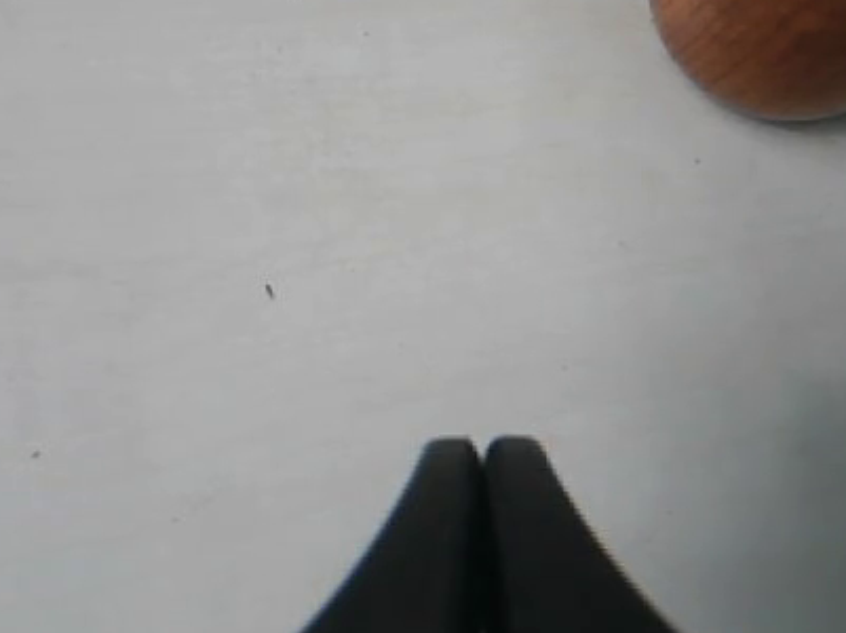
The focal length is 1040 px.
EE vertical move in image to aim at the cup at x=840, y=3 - Up.
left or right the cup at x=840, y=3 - Right.
